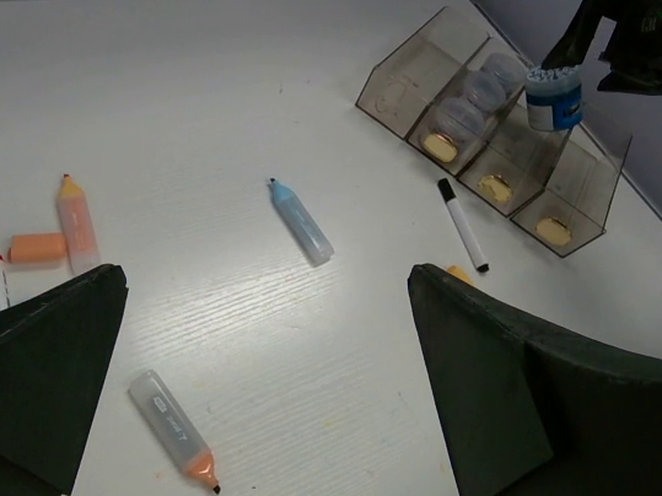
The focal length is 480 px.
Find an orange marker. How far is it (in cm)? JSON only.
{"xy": [184, 443], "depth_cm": 34.8}
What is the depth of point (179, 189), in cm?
47.3
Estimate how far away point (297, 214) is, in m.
0.48
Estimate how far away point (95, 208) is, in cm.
43.8
